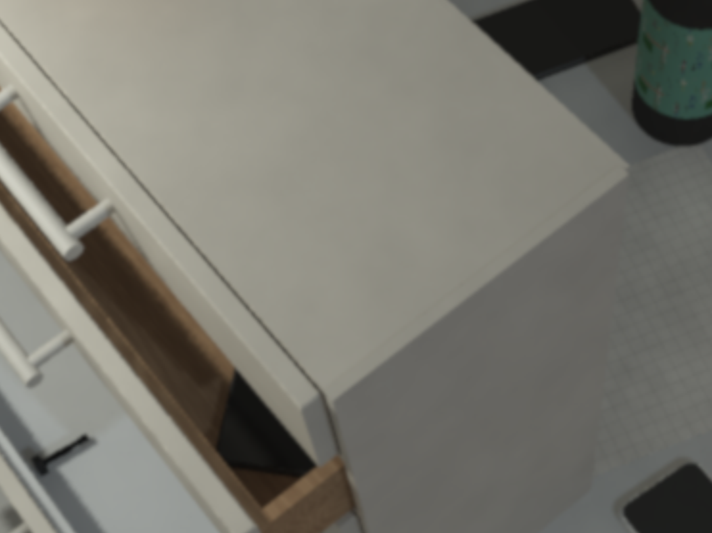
Query: how far between the surface at [50, 470] and the phone at [567, 25]
Result: 0.549 meters
Query: how far between the surface at [204, 92] and the surface at [663, 417]
Result: 0.491 meters
Query: how far between the surface at [160, 29] and the surface at [252, 365]
Result: 0.180 meters
Query: how far between the surface at [248, 196] and the surface at [463, 321]
Result: 0.115 meters
Query: In this picture, how far from the camera is the phone at [567, 25]?
Result: 1.244 meters
